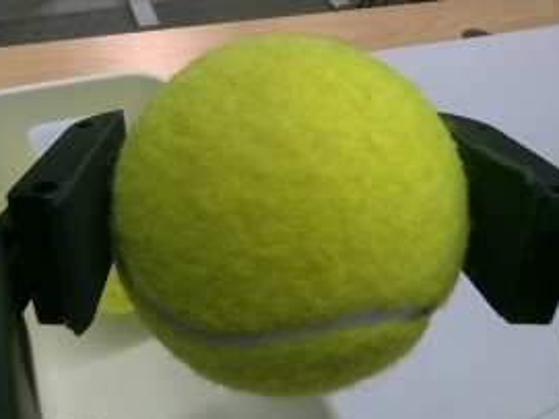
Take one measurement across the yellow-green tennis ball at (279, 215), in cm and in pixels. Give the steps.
Physical span ≈ 6.7 cm
Endpoints: (114, 215), (467, 215)
Span in pixels = 467 − 114 = 353 px
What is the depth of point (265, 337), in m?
0.073
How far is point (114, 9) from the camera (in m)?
1.654
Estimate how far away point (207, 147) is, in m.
0.073
